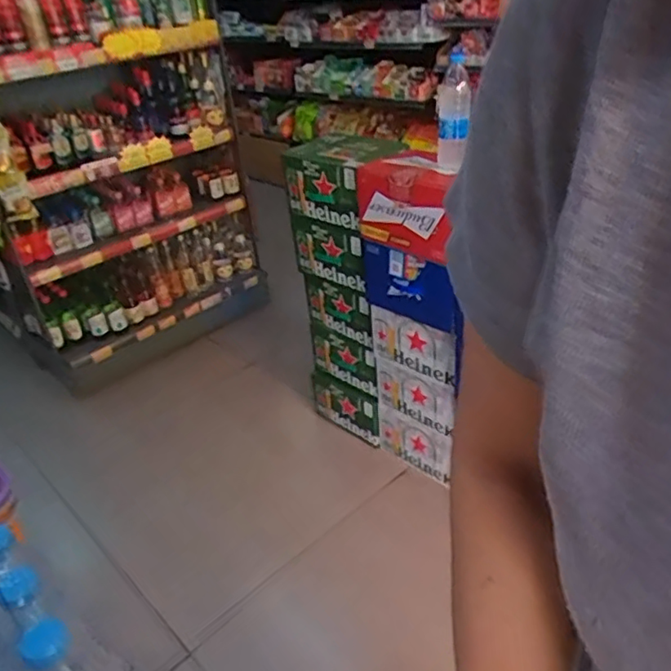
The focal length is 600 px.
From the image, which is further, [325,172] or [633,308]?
[325,172]

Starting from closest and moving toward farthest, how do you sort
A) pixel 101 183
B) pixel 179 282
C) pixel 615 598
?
pixel 615 598 < pixel 101 183 < pixel 179 282

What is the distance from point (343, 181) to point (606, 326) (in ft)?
4.506

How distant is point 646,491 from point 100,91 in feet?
7.612

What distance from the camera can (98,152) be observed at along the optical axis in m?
2.227

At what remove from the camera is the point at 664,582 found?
0.577ft

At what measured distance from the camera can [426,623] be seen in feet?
4.844

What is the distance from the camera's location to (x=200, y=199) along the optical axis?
2.583 metres

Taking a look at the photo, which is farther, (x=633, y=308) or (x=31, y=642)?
(x=31, y=642)

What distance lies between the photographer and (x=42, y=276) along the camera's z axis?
7.638ft

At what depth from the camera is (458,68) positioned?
1.250 m

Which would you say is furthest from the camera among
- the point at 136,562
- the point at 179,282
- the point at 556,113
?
the point at 179,282

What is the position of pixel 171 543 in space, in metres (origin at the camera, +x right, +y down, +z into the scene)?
(-0.560, 0.711, 2.045)

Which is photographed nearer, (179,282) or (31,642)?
(31,642)

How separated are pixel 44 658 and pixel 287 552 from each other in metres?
1.780

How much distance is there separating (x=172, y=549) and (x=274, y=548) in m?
0.347

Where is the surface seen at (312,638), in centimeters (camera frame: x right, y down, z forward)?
(-5.6, 72.9, 143.5)

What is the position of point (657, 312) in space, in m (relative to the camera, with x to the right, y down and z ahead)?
(0.099, -0.007, 0.184)

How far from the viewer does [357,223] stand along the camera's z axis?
1495mm

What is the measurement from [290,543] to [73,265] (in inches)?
53.96

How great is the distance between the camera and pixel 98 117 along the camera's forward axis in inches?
86.54

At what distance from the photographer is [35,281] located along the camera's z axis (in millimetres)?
2301

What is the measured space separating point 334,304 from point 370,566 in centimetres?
73.0
